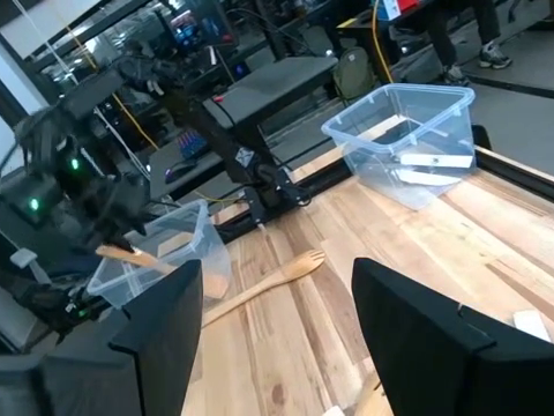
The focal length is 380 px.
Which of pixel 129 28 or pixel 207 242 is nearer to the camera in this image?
pixel 207 242

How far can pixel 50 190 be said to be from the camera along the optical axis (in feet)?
1.70

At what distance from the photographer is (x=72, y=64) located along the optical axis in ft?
11.51

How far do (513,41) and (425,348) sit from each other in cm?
390.6

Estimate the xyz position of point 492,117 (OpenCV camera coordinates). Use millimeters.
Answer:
(1328, -562, 2415)

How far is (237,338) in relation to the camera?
2.070ft

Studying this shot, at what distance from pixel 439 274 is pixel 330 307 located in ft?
0.54

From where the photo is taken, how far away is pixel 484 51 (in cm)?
301.0

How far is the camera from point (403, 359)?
8.1 centimetres

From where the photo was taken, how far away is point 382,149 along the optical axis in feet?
2.01

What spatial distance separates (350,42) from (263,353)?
322.6 centimetres

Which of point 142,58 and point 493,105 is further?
point 493,105

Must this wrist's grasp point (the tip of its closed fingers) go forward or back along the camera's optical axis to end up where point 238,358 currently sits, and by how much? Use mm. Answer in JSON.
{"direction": "forward", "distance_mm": 484}

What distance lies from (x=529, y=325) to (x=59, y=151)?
0.65m

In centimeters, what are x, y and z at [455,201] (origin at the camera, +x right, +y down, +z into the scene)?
(30.4, -1.1, 66.5)

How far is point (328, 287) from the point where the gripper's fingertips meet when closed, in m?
0.54

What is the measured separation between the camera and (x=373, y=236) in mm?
688

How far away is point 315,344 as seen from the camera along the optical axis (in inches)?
21.68

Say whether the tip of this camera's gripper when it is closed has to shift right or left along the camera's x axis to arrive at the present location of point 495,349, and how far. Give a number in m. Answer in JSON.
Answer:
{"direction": "right", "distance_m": 0.032}

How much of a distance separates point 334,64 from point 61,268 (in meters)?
2.03

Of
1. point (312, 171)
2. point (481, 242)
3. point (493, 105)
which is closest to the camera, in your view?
point (481, 242)

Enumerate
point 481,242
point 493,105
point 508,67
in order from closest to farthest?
point 481,242, point 493,105, point 508,67

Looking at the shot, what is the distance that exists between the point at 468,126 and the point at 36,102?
12.864 feet

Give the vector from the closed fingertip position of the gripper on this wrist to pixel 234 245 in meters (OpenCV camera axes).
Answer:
(-0.103, 0.070, 0.770)

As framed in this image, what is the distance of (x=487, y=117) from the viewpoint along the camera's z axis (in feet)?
7.99

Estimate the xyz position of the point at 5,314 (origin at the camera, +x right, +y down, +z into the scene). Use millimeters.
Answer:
(-2117, 833, 2732)

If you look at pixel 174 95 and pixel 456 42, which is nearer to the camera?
pixel 174 95
